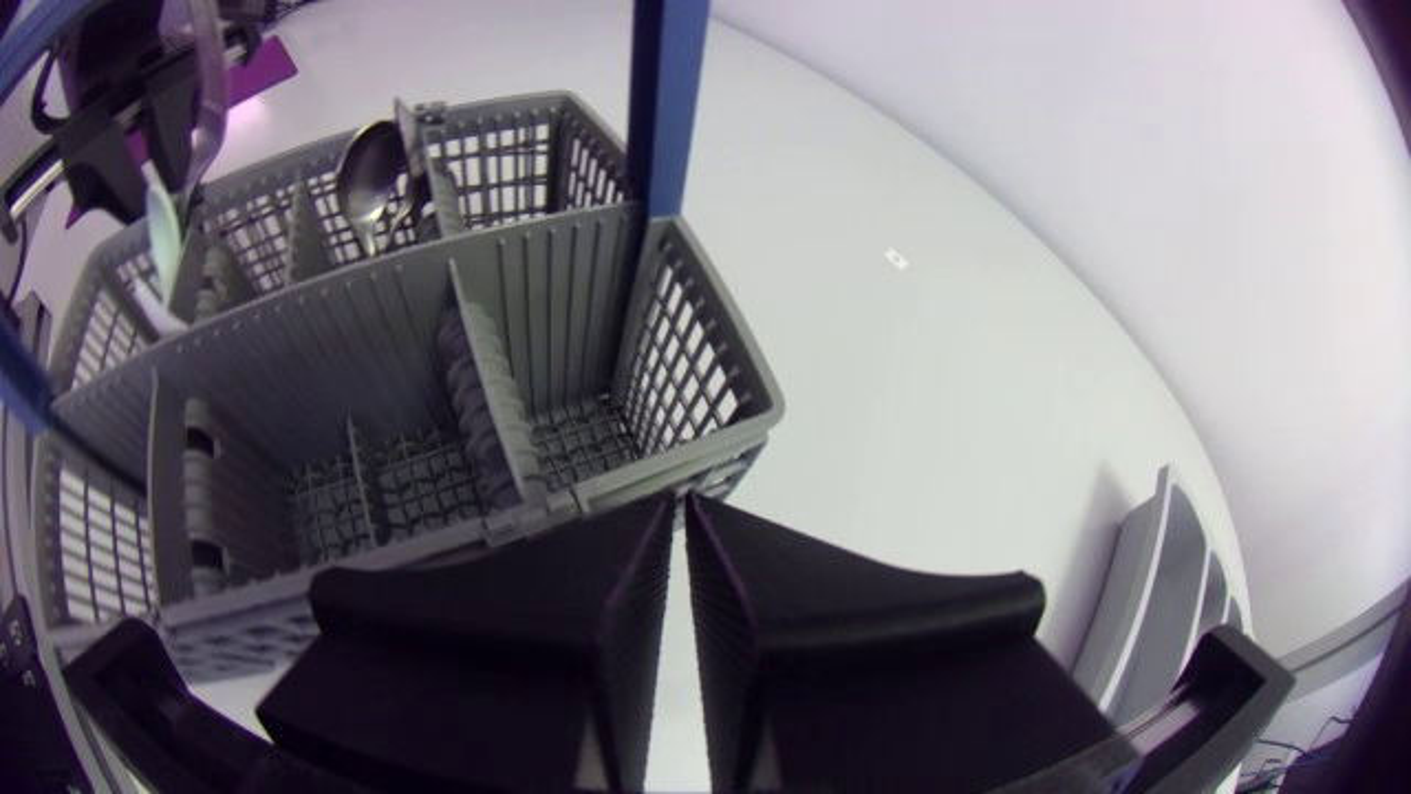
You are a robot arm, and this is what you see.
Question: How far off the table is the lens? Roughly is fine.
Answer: 21 centimetres.

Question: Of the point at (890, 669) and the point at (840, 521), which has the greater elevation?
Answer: The point at (890, 669).

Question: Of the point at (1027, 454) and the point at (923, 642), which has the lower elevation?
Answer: The point at (1027, 454).

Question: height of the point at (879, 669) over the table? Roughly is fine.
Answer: 16 centimetres.

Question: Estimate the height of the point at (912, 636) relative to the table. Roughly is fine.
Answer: 17 centimetres.

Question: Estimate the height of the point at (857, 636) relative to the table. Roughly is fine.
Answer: 17 centimetres.

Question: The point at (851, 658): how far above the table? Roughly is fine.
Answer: 17 centimetres.

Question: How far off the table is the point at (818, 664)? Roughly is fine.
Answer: 16 centimetres.

